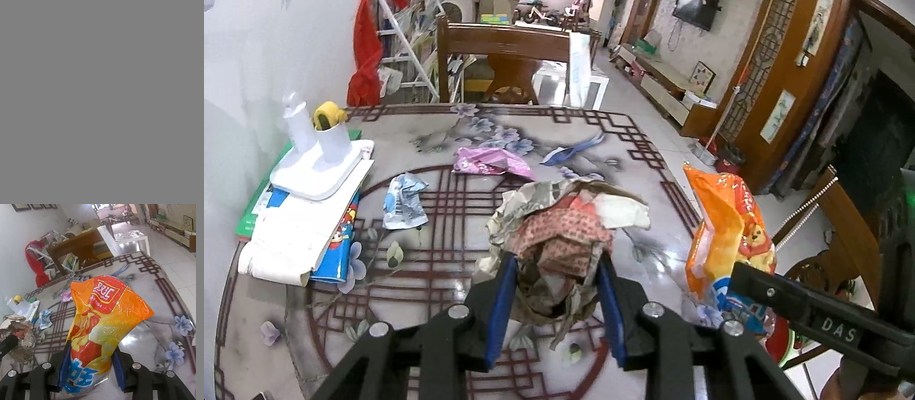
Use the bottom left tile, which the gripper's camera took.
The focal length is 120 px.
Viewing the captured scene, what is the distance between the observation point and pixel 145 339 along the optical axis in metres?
0.279

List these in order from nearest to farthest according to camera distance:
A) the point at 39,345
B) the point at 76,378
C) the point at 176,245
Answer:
the point at 76,378 < the point at 39,345 < the point at 176,245

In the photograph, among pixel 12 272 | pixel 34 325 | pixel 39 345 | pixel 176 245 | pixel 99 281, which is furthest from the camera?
pixel 176 245

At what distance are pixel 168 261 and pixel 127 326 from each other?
203.9 cm

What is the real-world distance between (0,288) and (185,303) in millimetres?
1705

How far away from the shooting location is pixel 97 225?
8.973 feet

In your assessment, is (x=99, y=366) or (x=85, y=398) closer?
(x=99, y=366)

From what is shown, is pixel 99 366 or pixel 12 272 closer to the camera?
pixel 99 366

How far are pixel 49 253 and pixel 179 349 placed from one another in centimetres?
77.0

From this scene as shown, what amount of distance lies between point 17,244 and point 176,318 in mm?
1259

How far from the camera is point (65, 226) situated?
2362mm

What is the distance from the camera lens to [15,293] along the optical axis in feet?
2.384

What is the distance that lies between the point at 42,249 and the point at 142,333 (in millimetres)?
1194

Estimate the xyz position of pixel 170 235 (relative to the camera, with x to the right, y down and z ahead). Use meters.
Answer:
(1.732, -1.631, 2.086)

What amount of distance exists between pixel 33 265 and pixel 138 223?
14.863ft

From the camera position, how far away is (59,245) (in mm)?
613

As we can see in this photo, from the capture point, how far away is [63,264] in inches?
43.72

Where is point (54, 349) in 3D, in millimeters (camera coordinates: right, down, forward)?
(-146, 161, 357)

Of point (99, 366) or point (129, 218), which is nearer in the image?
point (99, 366)

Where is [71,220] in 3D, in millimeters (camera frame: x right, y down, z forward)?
(-723, -2396, 2769)

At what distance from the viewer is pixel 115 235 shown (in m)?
1.921

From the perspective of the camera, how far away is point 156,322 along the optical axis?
11.79 inches

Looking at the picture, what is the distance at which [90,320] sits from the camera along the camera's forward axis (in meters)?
0.105
